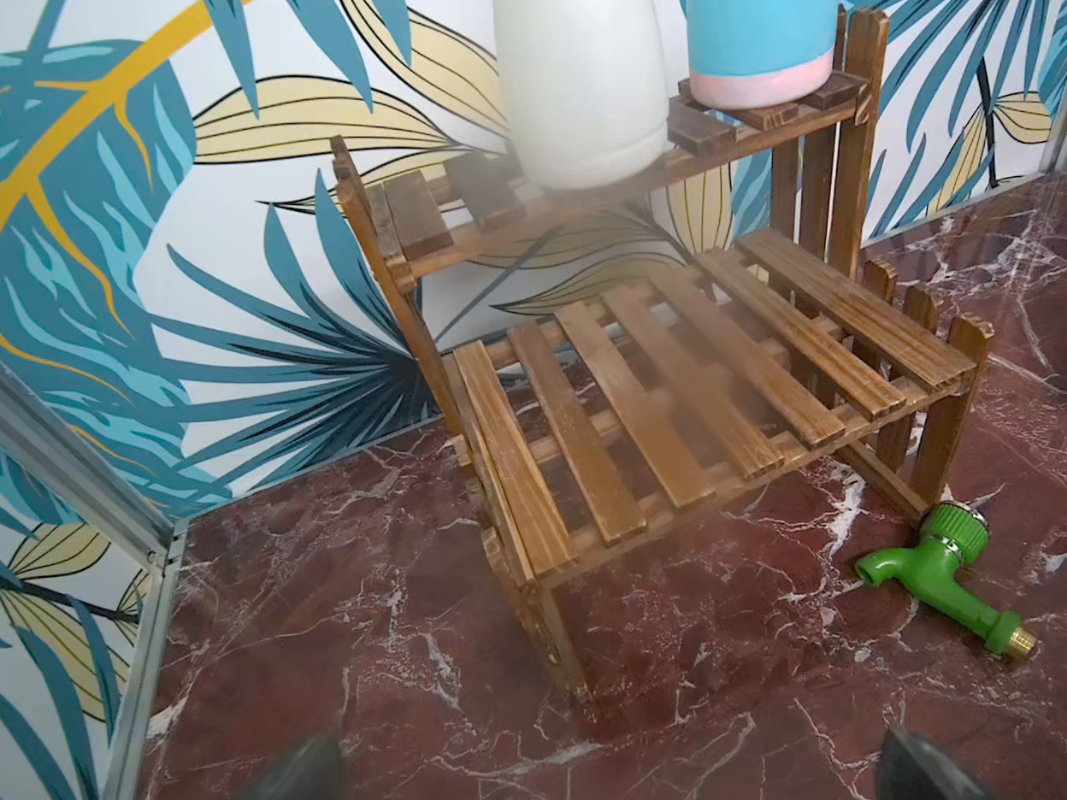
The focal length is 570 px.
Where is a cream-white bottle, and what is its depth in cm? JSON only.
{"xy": [577, 32], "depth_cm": 24.8}
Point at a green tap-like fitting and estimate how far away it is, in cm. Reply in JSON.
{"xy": [953, 537], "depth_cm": 39.5}
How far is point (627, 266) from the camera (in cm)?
65.0
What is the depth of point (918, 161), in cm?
72.4
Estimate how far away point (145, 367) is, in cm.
51.8
